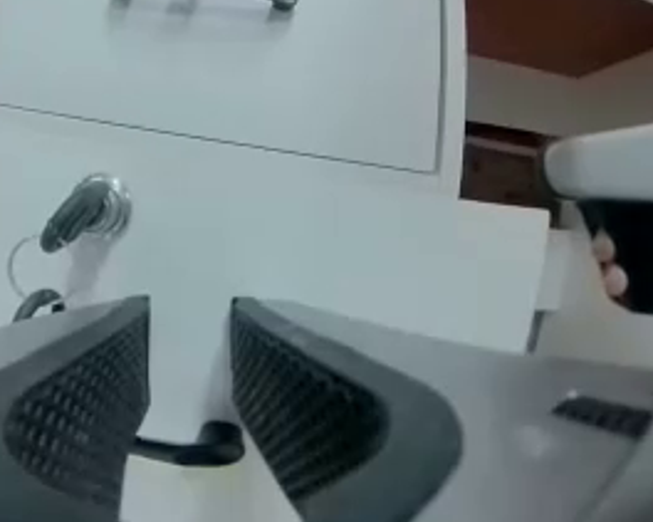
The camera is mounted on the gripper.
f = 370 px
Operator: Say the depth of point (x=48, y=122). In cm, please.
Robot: 16.8 cm
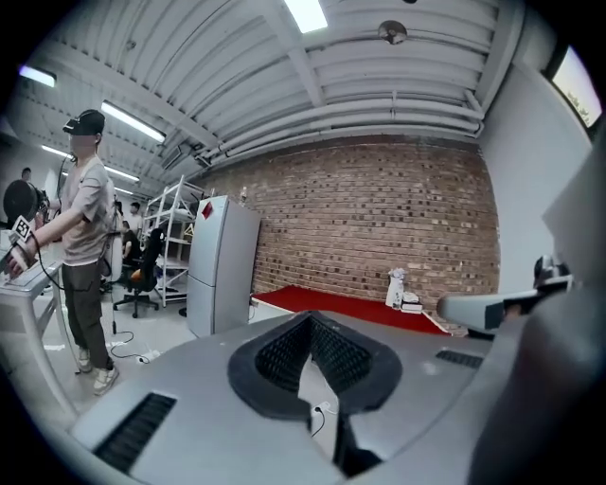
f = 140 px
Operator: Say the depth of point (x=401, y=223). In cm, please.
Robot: 115.5 cm
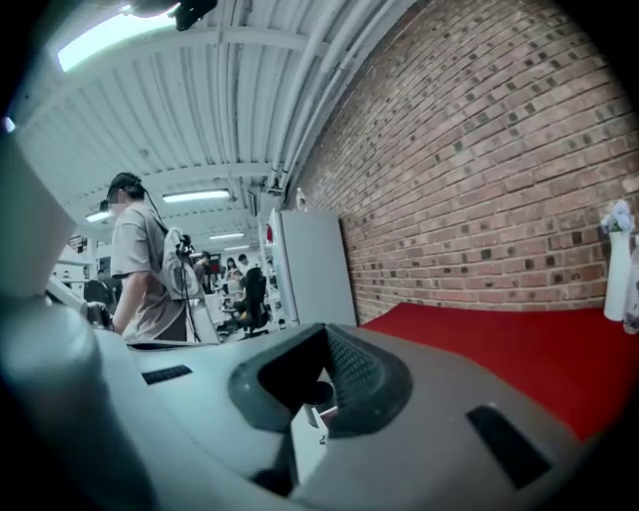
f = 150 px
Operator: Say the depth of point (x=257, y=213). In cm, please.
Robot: 360.5 cm
